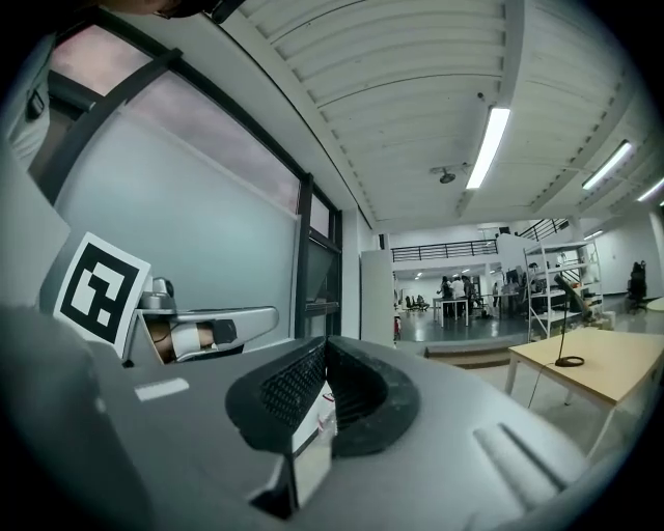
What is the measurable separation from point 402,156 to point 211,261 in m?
2.13

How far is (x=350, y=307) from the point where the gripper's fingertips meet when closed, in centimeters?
201.1

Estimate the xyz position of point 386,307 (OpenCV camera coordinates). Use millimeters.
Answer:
(696, 578, 1818)

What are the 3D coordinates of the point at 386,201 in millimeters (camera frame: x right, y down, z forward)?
(986, -1033, 2546)

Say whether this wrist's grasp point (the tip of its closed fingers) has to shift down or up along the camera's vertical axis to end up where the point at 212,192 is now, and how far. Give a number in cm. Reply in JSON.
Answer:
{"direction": "up", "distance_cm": 46.2}

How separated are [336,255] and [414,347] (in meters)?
2.31

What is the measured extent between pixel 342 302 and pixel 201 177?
1.96 metres

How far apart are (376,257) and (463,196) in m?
1.98

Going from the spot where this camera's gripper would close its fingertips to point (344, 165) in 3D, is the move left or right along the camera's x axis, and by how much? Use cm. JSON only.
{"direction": "right", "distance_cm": 18.7}

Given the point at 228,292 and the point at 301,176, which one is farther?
the point at 301,176

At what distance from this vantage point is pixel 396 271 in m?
7.55

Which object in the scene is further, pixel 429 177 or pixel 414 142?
pixel 429 177

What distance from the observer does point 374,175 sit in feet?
6.42

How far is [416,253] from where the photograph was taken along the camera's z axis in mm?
7253

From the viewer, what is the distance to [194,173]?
646 millimetres

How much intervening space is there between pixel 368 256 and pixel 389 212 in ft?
4.64

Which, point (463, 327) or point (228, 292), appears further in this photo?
point (463, 327)

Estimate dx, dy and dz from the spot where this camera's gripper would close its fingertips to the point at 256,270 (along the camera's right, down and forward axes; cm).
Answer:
(-51.2, 1.4, 94.0)

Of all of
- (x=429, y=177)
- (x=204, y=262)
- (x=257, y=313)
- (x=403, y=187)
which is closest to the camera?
(x=257, y=313)

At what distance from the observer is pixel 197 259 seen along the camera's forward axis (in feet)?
2.25

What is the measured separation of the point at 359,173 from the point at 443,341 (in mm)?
3189

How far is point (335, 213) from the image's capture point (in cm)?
239.6

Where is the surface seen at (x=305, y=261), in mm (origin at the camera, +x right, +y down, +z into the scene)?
(-225, 11, 1417)

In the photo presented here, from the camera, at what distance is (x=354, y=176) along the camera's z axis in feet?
6.48

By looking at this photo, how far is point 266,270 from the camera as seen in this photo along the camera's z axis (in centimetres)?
112.3

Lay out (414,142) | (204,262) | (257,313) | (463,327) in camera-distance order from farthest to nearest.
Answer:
(463,327) > (414,142) > (204,262) > (257,313)

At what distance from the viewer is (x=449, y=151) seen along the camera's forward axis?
4.408 ft
